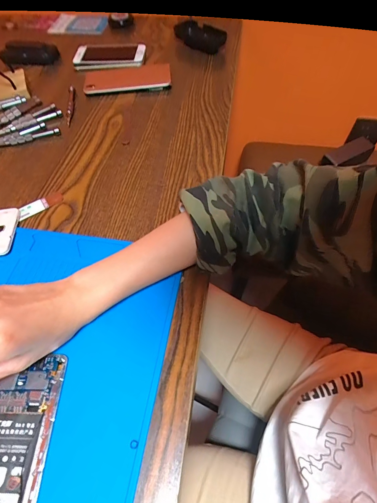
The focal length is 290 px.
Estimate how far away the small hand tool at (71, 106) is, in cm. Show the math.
Opposite edges: (72, 85), (68, 127)
Actual size across the view: about 7.1 cm
Size in pixels = sqrt((72 - 68)^2 + (127 - 85)^2) = 42 px
Distance = focal length * actual size / size in pixels = 290 * 7.1 / 42 = 49.0 cm
